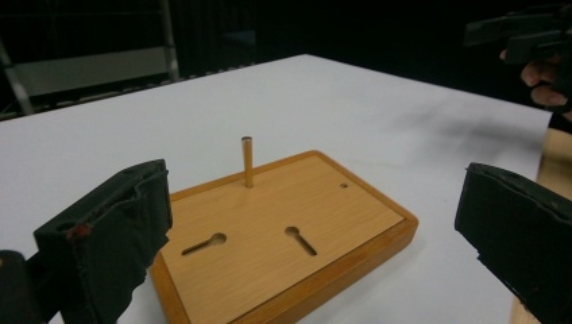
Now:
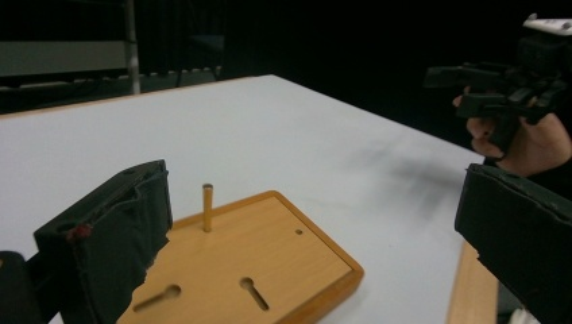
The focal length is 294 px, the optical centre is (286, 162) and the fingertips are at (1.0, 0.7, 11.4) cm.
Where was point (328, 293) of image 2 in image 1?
[380, 240]
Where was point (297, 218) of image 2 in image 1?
[341, 173]
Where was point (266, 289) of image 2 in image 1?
[312, 237]
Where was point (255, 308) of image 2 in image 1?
[302, 253]
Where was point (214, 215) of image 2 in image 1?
[255, 173]
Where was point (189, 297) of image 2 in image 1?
[235, 243]
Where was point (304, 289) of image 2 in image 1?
[353, 236]
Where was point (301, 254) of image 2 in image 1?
[348, 205]
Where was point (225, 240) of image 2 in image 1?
[268, 195]
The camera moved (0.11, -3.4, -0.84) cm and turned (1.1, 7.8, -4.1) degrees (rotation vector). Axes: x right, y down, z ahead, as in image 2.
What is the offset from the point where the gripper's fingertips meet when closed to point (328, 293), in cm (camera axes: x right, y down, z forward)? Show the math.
In image 1: (380, 240)
Lens distortion: small
Without the rotation = (380, 240) rotated by (-1.1, -7.8, 4.1) degrees = (332, 248)
Parallax in y = 248 - 293 = -45 px
Pixels from centre = 248 - 162 = 86 px
Depth = (focal length * move down - pixels from centre * move ahead) / parallax = (294 * (-3.4) - 86 * (-0.84)) / (-45) = (-999.6 - (-72.24)) / (-45) = -927.36 / (-45) = 20.6 cm
Right of the camera = (x - centre x) * depth / focal length = (328 - 286) * 20.6 / 294 = 2.9 cm
Down from the camera = (y - centre y) * depth / focal length = (293 - 162) * 20.6 / 294 = 9.2 cm
Offset = (right, down, depth) - fingertips = (2.9, 9.2, 20.6) - (1.0, 0.7, 11.4) = (1.9, 8.5, 9.2) cm
If I closed now, would that point be between the fingertips? no
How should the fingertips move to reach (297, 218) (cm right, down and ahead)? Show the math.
In image 1: (341, 173)
Lens distortion: small
Without the rotation = (341, 173) rotated by (-1.1, -7.8, 4.1) degrees = (299, 181)
Parallax in y = 181 - 218 = -37 px
Pixels from centre = 181 - 162 = 19 px
Depth = (focal length * move down - pixels from centre * move ahead) / parallax = (294 * (-3.4) - 19 * (-0.84)) / (-37) = (-999.6 - (-15.96)) / (-37) = -983.64 / (-37) = 26.6 cm
Right of the camera = (x - centre x) * depth / focal length = (297 - 286) * 26.6 / 294 = 1.0 cm
Down from the camera = (y - centre y) * depth / focal length = (218 - 162) * 26.6 / 294 = 5.1 cm
Offset = (right, down, depth) - fingertips = (1.0, 5.1, 26.6) - (1.0, 0.7, 11.4) = (0.0, 4.4, 15.2) cm
If I closed now, would that point be between the fingertips? no
